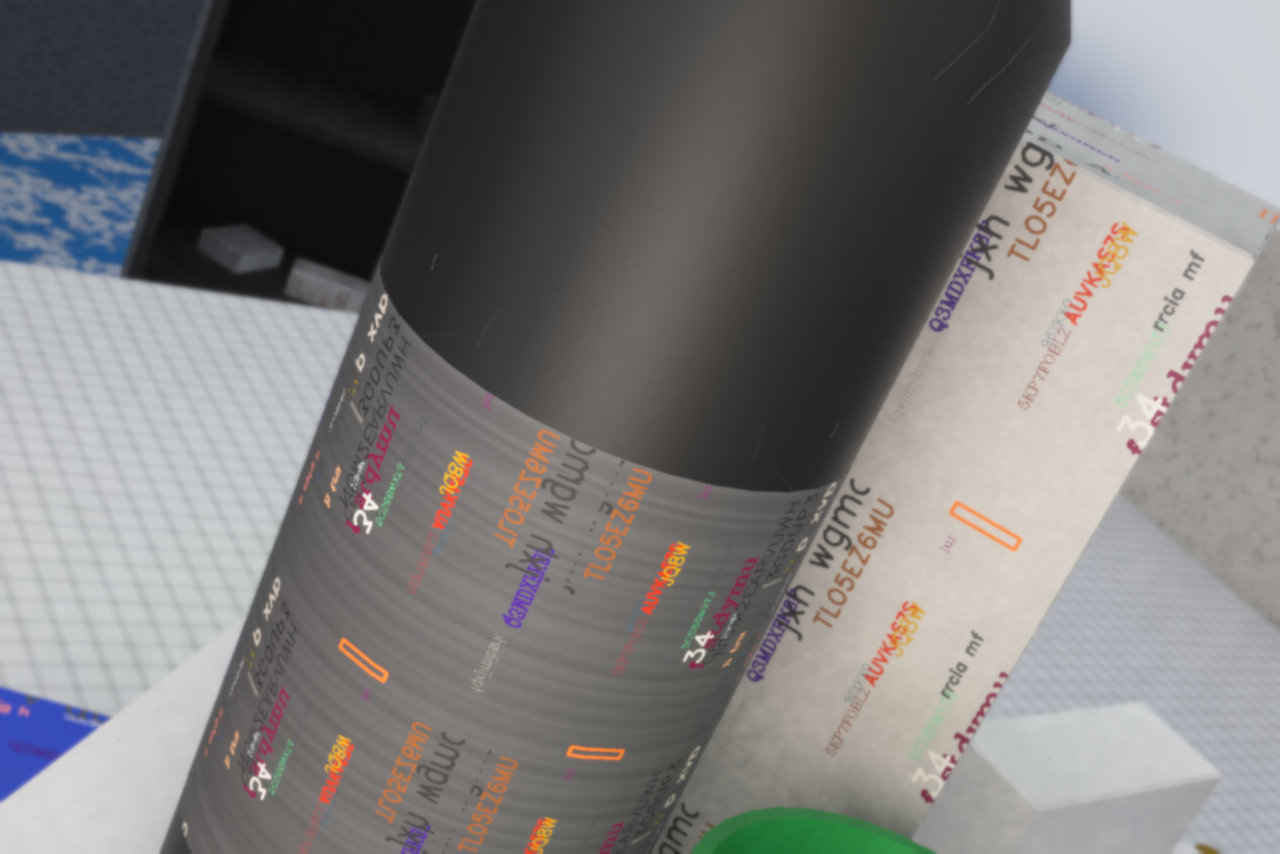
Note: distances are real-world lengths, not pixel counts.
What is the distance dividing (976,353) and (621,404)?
0.102 metres

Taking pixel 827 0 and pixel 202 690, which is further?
pixel 202 690

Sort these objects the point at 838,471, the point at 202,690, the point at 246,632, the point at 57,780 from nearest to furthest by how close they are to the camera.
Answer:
the point at 838,471, the point at 246,632, the point at 57,780, the point at 202,690

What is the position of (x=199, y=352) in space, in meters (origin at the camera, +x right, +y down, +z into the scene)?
(-0.296, -0.050, 1.169)

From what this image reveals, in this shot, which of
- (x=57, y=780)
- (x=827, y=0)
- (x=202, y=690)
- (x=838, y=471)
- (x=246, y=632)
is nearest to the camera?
(x=827, y=0)

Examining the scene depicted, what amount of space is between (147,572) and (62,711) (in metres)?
0.217

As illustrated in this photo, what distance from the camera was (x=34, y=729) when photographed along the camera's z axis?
698mm

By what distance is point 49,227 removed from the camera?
135.56 inches

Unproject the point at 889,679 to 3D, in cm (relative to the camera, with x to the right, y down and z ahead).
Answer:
(5.1, 5.2, 35.5)

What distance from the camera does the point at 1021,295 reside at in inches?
12.87

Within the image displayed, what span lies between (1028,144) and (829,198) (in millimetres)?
90

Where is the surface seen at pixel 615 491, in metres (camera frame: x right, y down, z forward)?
(-0.004, 0.010, 0.262)

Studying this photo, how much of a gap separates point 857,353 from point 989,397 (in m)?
0.078

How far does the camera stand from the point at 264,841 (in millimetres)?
302

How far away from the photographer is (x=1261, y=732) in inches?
51.98

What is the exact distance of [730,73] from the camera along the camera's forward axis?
23.7 centimetres

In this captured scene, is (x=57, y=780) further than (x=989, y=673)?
Yes

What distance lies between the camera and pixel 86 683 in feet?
2.717

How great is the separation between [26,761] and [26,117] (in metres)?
3.386

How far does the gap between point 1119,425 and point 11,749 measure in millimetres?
507

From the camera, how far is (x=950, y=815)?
45.9 cm

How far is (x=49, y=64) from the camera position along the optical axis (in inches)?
147.65

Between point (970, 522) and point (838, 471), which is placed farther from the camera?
point (970, 522)
